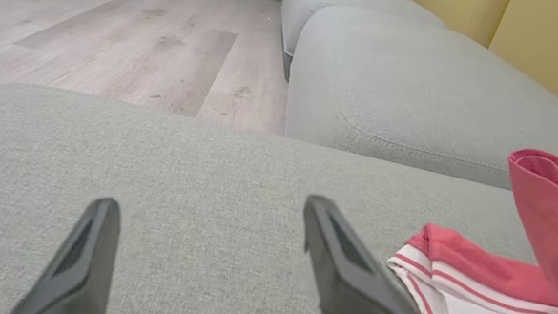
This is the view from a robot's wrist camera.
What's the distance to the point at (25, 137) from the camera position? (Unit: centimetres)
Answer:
That's 35.7 cm.
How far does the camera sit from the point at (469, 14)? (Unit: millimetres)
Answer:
1791 mm or so.
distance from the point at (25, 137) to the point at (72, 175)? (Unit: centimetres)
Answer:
Just about 7.2 cm.
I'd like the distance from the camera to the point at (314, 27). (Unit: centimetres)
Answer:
The point at (314, 27) sits about 140.7 cm away.
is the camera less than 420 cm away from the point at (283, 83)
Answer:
Yes
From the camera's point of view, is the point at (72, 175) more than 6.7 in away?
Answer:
Yes
